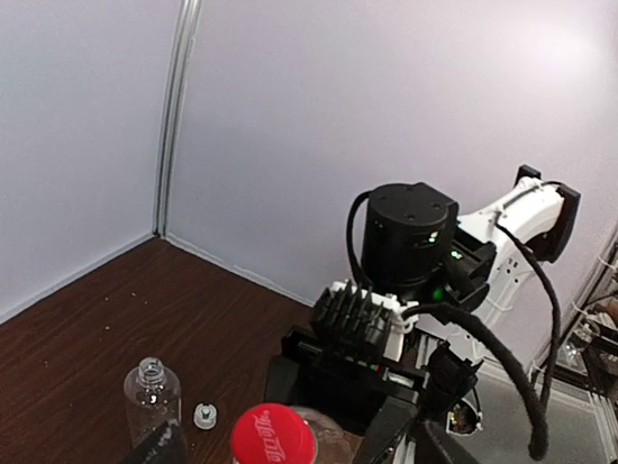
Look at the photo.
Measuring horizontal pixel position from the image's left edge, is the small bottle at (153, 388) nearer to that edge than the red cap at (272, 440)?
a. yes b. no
a
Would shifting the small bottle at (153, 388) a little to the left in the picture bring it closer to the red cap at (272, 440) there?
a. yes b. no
b
